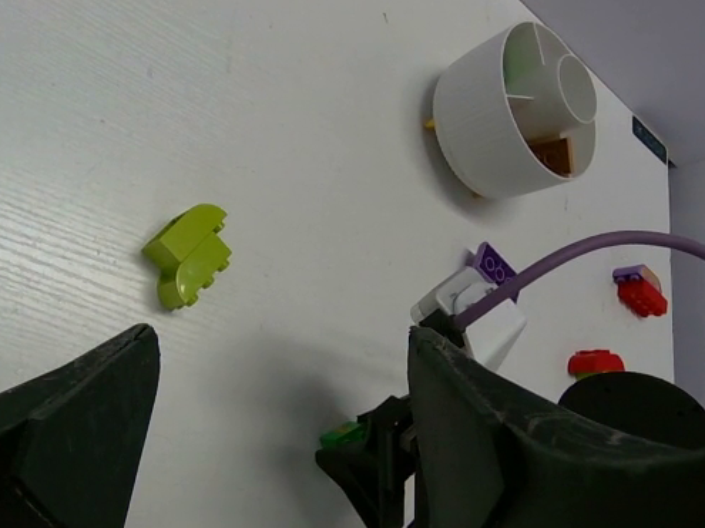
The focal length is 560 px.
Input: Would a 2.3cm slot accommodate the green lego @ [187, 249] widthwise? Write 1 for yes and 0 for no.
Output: 0
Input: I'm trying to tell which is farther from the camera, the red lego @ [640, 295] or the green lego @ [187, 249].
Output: the red lego
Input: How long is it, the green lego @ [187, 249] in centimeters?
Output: 5.9cm
